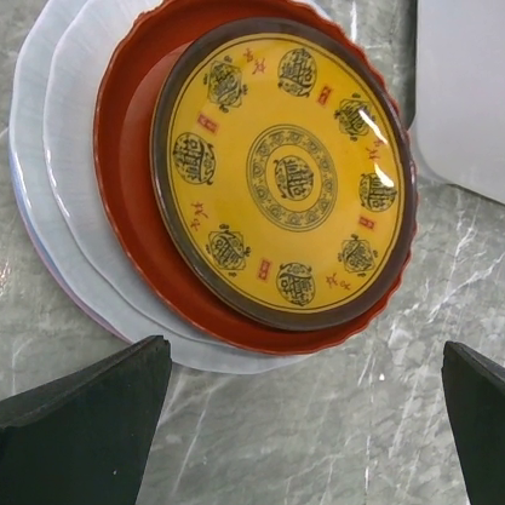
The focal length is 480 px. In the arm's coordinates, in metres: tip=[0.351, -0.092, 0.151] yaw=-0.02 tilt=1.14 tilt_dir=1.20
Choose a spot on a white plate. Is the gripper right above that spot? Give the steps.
White plate: pixel (68, 265)
Going straight down, the gripper lands at: (197, 351)
Offset right in the picture ≈ -0.058 m
Offset up in the picture ≈ 0.032 m
Picture right, in the arm's axes = (cos(yaw), sin(yaw)) = (cos(-0.02), sin(-0.02)) = (1.000, -0.020)
Picture up, in the arm's axes = (-sin(yaw), cos(yaw)) = (0.020, 1.000)
Move = offset right × picture right + offset up × picture up = -0.058 × (1.000, -0.020) + 0.032 × (0.020, 1.000) = (-0.057, 0.033) m
New position = tip + move = (0.351, -0.092) + (-0.057, 0.033) = (0.294, -0.059) m
Length of the move = √((-0.057)² + 0.033²) = 0.066 m
Lined up (within 0.02 m)? 0.066 ≥ 0.02, so no
